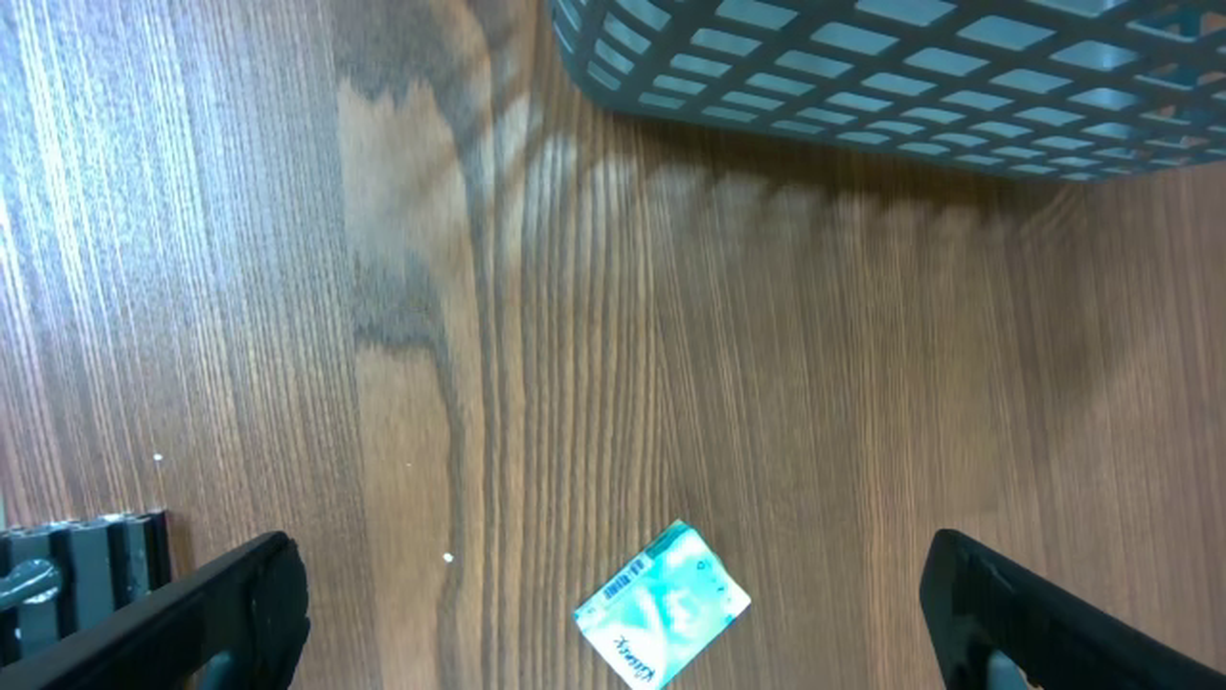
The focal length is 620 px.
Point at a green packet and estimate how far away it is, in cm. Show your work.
Pixel: (659, 604)
Edges: (625, 567), (701, 652)
Size in pixels = √((701 − 625)² + (652 − 567)²) = 114 px
True size ≈ 5.7 cm
Depth = focal length × true size ÷ size in pixels = 620 × 5.7 ÷ 114 = 31.0 cm
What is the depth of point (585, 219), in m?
0.325
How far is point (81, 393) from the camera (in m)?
0.266
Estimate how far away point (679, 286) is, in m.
0.338
